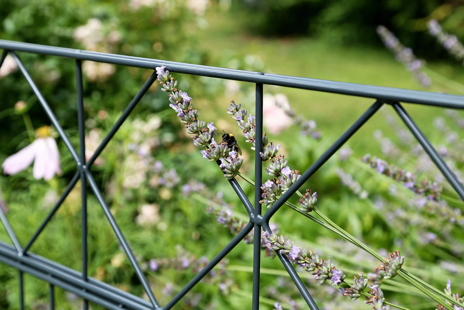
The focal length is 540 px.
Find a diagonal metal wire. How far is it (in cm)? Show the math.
Position in the image: (324, 158)
Edge pixels: (264, 219), (381, 101)
Size in the image = sqrt((381 - 264)^2 + (219 - 101)^2) = 166 px
Real size ≈ 7.3 cm
Distance from the camera = focal length * real size / size in the image = 540 * 7.3 / 166 = 23.7 cm
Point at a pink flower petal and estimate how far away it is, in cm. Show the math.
Position in the image: (46, 159)
Edge pixels: (45, 180), (48, 136)
Size in the image = sqrt((48 - 45)^2 + (180 - 136)^2) = 44 px
Real size ≈ 3.2 cm
Distance from the camera = focal length * real size / size in the image = 540 * 3.2 / 44 = 39.3 cm
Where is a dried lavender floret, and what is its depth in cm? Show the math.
Position in the image: (392, 265)
Edge pixels: (384, 277), (400, 253)
Size in the image = sqrt((400 - 384)^2 + (277 - 253)^2) = 29 px
Real size ≈ 1.3 cm
Distance from the camera = focal length * real size / size in the image = 540 * 1.3 / 29 = 24.2 cm
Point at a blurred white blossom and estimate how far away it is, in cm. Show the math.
Position in the image: (274, 115)
Edge pixels: (265, 94), (281, 130)
Size in the image = sqrt((281 - 265)^2 + (130 - 94)^2) = 39 px
Real size ≈ 5.1 cm
Distance from the camera = focal length * real size / size in the image = 540 * 5.1 / 39 = 70.6 cm
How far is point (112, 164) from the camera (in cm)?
49.0
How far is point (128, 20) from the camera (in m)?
0.780
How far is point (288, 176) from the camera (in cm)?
24.9
